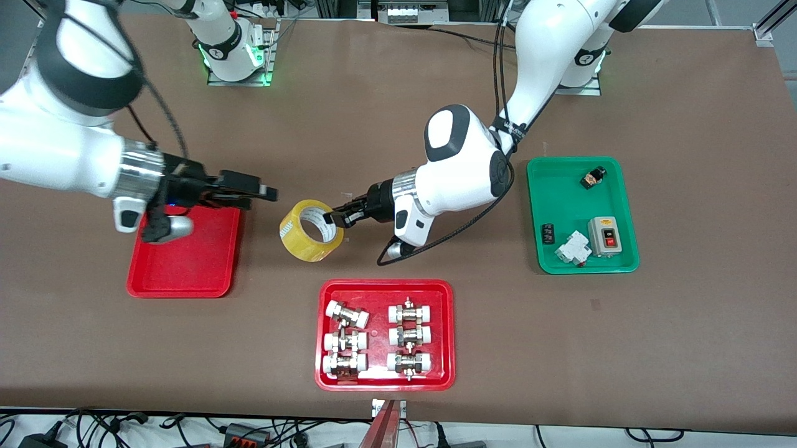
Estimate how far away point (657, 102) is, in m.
1.238
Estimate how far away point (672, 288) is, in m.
1.062
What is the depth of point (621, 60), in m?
1.292
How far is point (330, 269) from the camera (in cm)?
108.1
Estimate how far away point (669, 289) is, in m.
1.060
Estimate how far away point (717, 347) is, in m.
1.010
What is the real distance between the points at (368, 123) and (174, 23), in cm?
75.1
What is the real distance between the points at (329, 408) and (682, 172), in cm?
115.8
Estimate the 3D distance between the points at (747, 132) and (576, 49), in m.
0.964
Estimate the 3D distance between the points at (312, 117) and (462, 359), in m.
0.813
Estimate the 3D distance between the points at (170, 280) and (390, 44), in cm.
95.6
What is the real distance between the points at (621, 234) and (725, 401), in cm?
45.4
